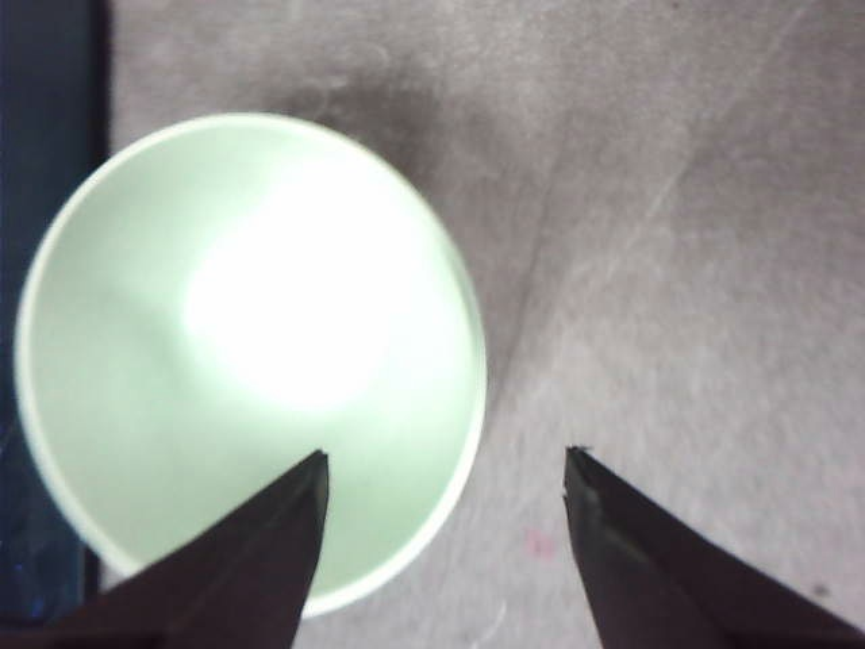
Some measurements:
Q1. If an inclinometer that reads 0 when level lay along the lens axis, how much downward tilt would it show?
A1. 79°

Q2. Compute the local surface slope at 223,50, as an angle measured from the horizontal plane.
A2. 0°

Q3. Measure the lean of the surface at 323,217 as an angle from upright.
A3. 36°

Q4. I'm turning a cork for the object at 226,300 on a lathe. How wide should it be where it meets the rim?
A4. 13.0 centimeters

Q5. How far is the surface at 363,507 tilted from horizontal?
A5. 64°

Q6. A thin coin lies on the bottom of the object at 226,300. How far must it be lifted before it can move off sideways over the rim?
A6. 5.3 centimeters

